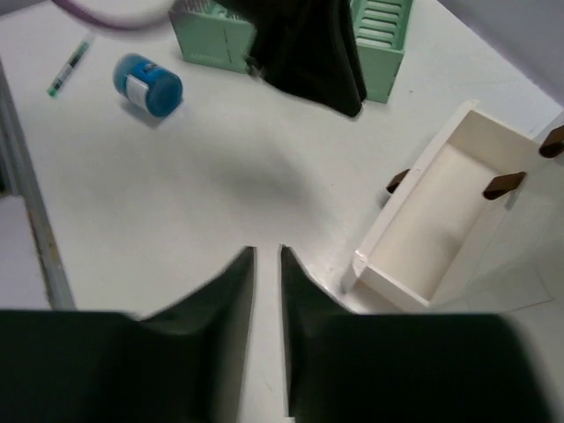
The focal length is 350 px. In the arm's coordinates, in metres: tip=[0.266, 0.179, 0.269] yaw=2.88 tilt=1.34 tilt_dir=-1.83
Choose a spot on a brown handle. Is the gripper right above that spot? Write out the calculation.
Brown handle: pixel (502, 184)
Spot straight below the gripper: (278, 334)
Offset right in the image ≈ 0.203 m
Offset up in the image ≈ 0.112 m
Image right, in the arm's axes = (cos(yaw), sin(yaw)) = (cos(2.88), sin(2.88)) = (-0.966, 0.259)
Image up, in the arm's axes = (-sin(yaw), cos(yaw)) = (-0.259, -0.966)
Move = offset right × image right + offset up × image up = 0.203 × (-0.966, 0.259) + 0.112 × (-0.259, -0.966) = (-0.225, -0.056) m
New position = tip + move = (0.266, 0.179) + (-0.225, -0.056) = (0.041, 0.123) m
Distance to move = √((-0.225)² + (-0.056)²) = 0.232 m
Lined up (within 0.02 m)? 0.232 ≥ 0.02, so no
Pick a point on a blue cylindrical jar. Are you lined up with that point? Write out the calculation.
Blue cylindrical jar: pixel (152, 87)
Spot straight below the gripper: (278, 334)
Offset right in the image ≈ -0.171 m
Offset up in the image ≈ 0.302 m
Image right, in the arm's axes = (cos(yaw), sin(yaw)) = (cos(2.88), sin(2.88)) = (-0.966, 0.259)
Image up, in the arm's axes = (-sin(yaw), cos(yaw)) = (-0.259, -0.966)
Move = offset right × image right + offset up × image up = -0.171 × (-0.966, 0.259) + 0.302 × (-0.259, -0.966) = (0.087, -0.336) m
New position = tip + move = (0.266, 0.179) + (0.087, -0.336) = (0.353, -0.157) m
Distance to move = √(0.087² + (-0.336)²) = 0.347 m
Lined up (within 0.02 m)? 0.347 ≥ 0.02, so no
